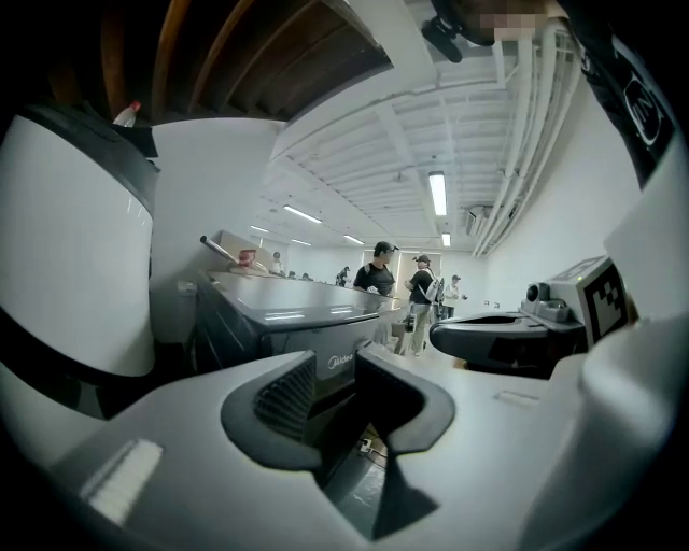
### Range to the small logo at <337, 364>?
18.2 cm

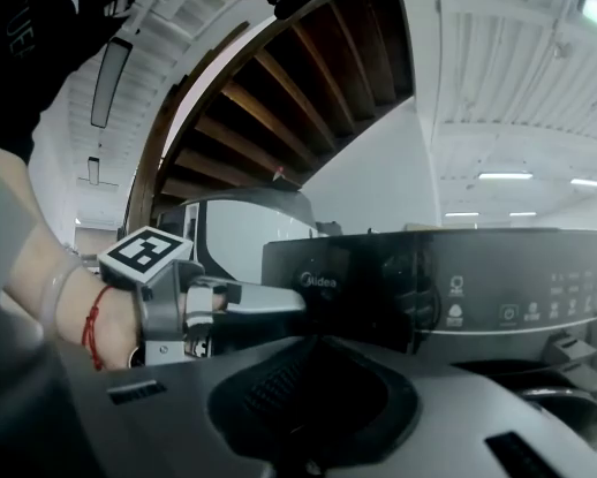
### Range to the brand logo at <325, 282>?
17.0 cm

